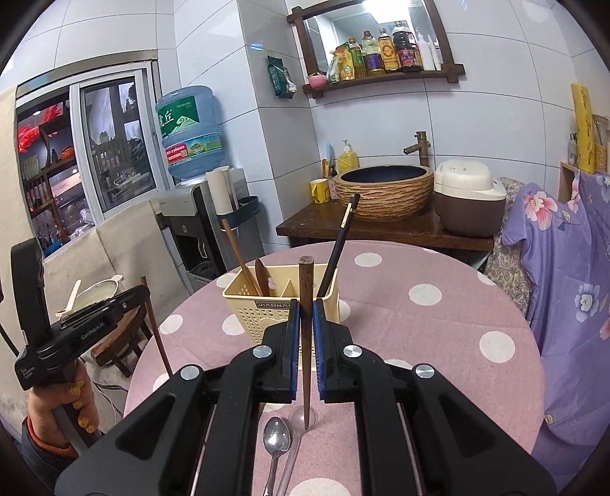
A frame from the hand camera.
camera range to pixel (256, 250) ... 108.9 cm
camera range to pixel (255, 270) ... 32.0 cm
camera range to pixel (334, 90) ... 95.8 cm
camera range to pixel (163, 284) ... 98.6 cm
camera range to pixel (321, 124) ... 108.4 cm
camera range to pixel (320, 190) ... 107.1 cm
